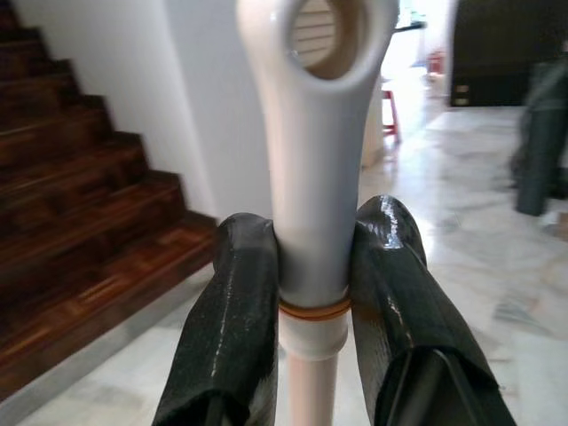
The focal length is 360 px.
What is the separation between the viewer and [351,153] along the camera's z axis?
0.075m

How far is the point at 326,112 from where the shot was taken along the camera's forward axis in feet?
0.219

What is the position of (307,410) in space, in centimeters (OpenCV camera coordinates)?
(0.7, 6.9, 12.6)

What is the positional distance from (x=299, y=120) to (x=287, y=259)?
35mm

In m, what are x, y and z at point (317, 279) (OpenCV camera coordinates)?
(0.007, 0.016, 0.088)

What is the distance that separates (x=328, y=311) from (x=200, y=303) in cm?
3.7

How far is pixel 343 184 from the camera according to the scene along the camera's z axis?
7.8 centimetres

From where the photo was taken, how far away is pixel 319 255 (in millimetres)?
85

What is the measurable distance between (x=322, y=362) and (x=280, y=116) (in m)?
0.079

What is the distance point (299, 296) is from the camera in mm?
91

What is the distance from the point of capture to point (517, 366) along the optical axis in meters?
0.956

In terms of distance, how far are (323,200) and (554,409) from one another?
1.133 metres

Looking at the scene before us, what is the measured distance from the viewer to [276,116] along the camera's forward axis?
0.229 ft

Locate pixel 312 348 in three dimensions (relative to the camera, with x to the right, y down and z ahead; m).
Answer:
(0.007, 0.039, 0.104)

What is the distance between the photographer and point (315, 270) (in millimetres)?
87

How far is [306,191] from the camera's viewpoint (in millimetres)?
77

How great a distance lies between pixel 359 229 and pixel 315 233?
16 mm
